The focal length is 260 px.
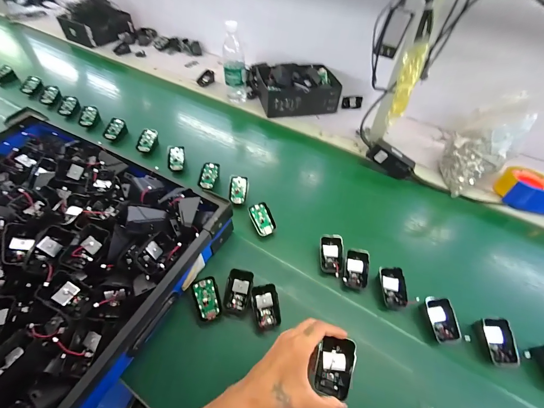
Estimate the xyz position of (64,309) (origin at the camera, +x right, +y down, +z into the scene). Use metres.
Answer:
(-0.298, 0.151, 0.370)

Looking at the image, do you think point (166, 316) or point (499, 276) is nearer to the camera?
point (166, 316)

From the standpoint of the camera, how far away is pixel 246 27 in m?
1.023

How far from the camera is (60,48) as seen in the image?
55.83 inches

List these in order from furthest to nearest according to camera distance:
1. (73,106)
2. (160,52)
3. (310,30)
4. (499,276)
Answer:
(160,52)
(310,30)
(73,106)
(499,276)

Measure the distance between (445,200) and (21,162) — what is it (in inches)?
41.51

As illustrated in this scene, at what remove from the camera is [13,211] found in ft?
1.400

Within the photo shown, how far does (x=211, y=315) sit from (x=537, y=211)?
0.770m

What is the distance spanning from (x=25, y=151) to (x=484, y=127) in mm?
1096

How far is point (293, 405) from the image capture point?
274mm

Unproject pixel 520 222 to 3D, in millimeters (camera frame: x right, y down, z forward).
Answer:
(617, 45, 637)

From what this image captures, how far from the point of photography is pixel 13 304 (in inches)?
14.24

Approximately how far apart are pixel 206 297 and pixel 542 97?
3.472 ft

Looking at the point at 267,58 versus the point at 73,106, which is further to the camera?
the point at 267,58

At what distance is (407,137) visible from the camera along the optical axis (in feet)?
2.661

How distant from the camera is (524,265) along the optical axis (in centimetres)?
67.3

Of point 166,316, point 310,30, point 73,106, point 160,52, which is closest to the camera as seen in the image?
point 166,316

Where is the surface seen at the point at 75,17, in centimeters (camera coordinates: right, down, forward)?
(-86.6, -82.2, 113.4)

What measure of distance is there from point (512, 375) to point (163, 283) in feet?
2.026

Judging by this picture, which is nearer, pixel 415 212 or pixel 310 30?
pixel 415 212

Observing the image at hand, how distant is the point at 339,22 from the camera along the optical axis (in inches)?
35.89

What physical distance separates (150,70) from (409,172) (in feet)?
3.362

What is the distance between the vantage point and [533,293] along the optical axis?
663 millimetres
